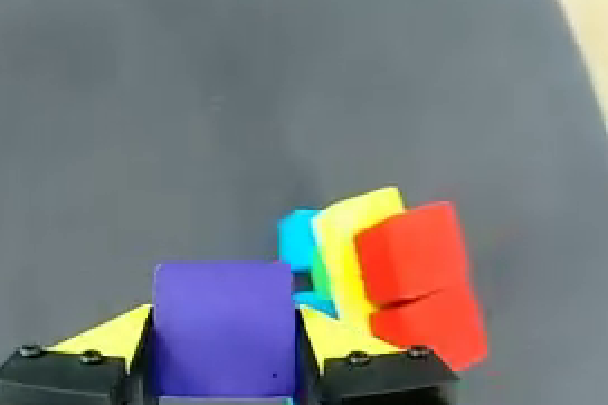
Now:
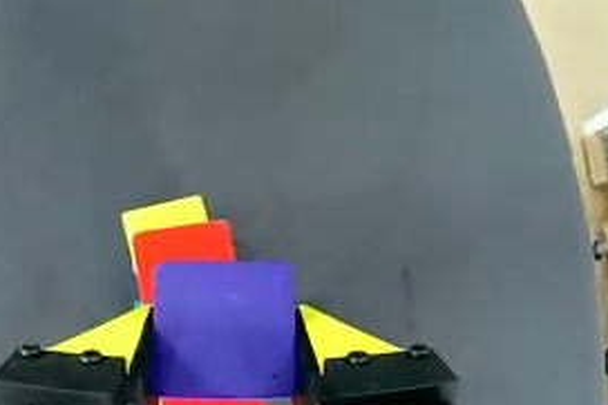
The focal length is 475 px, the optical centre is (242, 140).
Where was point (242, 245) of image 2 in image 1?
hidden
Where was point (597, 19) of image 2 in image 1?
[604, 30]
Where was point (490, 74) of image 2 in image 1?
[551, 86]
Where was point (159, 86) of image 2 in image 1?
[289, 92]
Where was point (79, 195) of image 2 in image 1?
[224, 196]
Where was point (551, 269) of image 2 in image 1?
[607, 255]
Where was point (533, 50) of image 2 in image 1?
[581, 64]
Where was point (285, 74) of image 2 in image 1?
[394, 85]
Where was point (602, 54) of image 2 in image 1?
out of view
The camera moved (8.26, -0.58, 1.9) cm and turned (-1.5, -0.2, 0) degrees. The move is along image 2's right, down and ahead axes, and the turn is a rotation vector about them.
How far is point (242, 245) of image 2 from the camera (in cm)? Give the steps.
Match in image 1: hidden, so can't triangulate
Estimated depth ≈ 26.0 cm
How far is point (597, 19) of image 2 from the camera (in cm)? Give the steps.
Match in image 1: (604, 30)
Lens distortion: too large to triangulate
Estimated depth ≈ 157.7 cm
